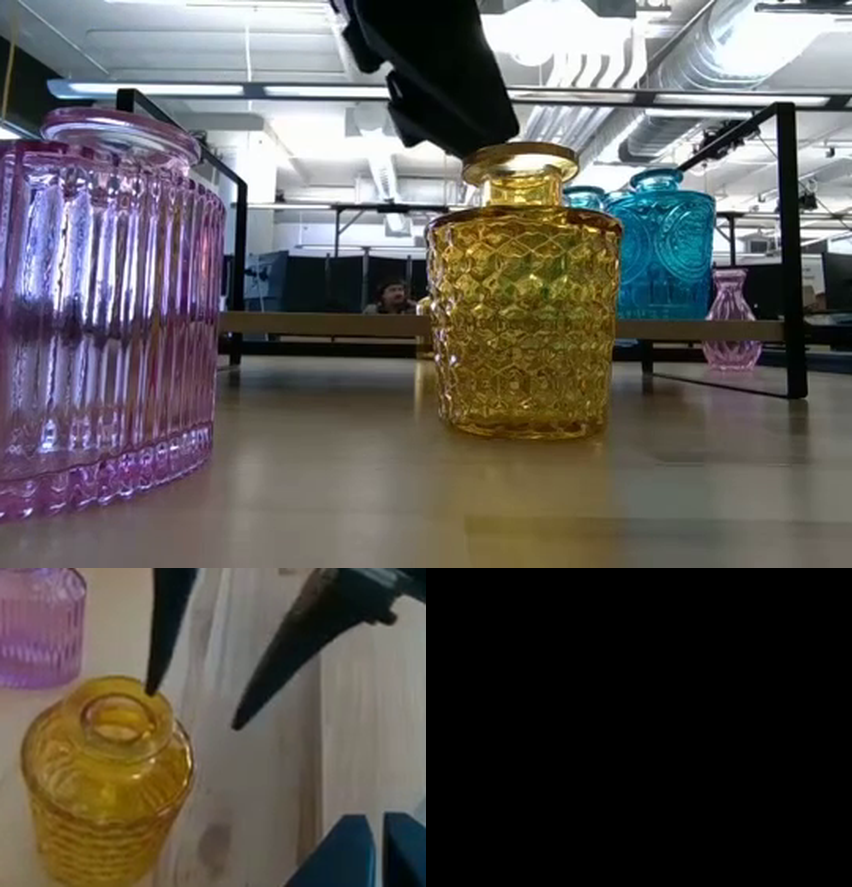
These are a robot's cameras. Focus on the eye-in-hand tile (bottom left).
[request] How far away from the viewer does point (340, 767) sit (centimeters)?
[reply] About 35 cm from the camera.
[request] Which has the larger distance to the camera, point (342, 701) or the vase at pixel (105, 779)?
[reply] Point (342, 701) is further away.
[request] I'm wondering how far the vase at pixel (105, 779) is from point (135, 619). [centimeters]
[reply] About 21 cm, straight-line.
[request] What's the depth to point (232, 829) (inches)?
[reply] Roughly 14 in from the viewpoint.
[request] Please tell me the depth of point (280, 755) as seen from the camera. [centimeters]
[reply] Estimated at 41 cm.
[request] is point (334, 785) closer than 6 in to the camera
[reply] no
